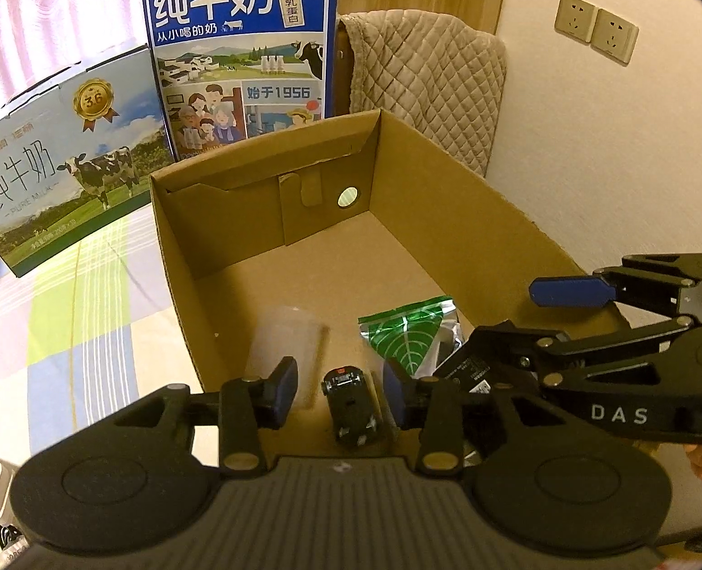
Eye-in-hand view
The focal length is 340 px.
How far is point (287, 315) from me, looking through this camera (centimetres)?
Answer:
29.8 centimetres.
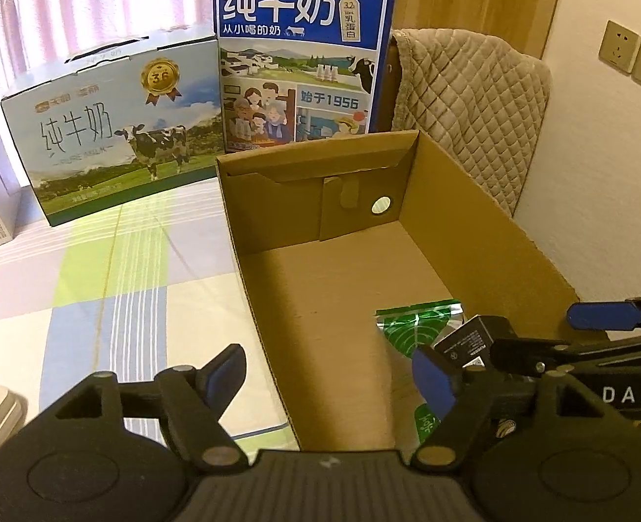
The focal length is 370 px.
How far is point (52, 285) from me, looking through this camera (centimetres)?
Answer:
35.3 centimetres.
